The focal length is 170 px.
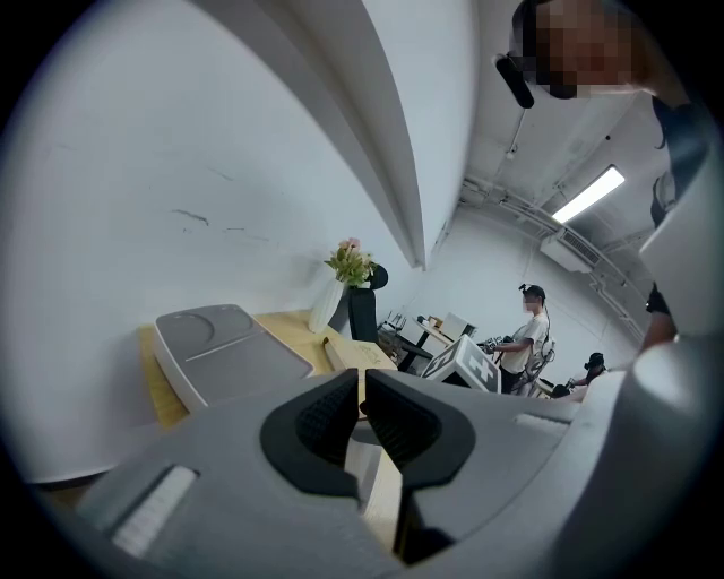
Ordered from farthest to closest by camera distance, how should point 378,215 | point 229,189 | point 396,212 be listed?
1. point 396,212
2. point 378,215
3. point 229,189

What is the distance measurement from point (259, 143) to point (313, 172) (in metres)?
0.19

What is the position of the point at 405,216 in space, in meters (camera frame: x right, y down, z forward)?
(0.327, -0.546, 1.232)

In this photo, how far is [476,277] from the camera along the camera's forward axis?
3.17m

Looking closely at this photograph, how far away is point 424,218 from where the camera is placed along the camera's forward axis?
3.839 ft

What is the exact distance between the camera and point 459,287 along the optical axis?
3.28 metres

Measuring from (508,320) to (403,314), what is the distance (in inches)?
89.28

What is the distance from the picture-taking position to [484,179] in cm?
223.5

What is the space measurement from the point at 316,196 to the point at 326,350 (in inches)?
19.85

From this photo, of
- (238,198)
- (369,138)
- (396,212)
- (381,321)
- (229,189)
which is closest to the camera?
(229,189)

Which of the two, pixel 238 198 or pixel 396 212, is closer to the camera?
pixel 238 198

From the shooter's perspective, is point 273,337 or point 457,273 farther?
point 457,273

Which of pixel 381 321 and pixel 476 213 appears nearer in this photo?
pixel 381 321

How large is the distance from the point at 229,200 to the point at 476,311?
393.8 cm

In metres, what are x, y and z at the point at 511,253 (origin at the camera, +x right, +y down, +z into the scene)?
(3.161, -0.718, 2.914)

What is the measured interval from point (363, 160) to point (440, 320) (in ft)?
6.72

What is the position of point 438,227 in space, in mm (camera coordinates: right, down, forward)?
(1015, -806, 2119)

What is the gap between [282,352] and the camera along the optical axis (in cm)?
32.0

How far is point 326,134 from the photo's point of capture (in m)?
0.39

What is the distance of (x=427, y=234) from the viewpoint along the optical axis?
1.56 m

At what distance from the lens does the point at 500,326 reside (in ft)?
9.62

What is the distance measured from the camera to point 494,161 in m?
1.75

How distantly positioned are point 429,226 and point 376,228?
0.77 m
